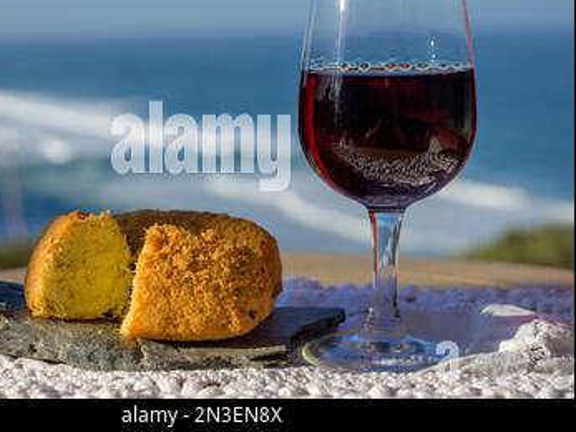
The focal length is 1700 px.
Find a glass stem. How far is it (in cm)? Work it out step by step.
Pixel: (384, 278)
Edges: (382, 339), (385, 211)
Apparent span = sqrt((385 - 382)**2 + (339 - 211)**2) = 128 px
True span ~ 4.9 cm
Depth = focal length * true span / apparent span = 1700 * 4.9 / 128 = 65.1 cm
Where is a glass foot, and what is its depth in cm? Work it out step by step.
Pixel: (372, 353)
Edges: (302, 351), (444, 356)
Apparent span = sqrt((444 - 302)**2 + (356 - 351)**2) = 142 px
True span ~ 5.3 cm
Depth = focal length * true span / apparent span = 1700 * 5.3 / 142 = 63.5 cm
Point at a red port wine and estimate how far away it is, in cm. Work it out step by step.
Pixel: (387, 128)
Edges: (299, 133), (475, 125)
Apparent span = sqrt((475 - 299)**2 + (133 - 125)**2) = 176 px
True span ~ 6.6 cm
Depth = focal length * true span / apparent span = 1700 * 6.6 / 176 = 63.8 cm
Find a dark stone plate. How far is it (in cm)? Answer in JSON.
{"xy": [118, 354], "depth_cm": 63.3}
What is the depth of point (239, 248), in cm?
64.8
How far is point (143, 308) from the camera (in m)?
0.64
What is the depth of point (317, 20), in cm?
65.0
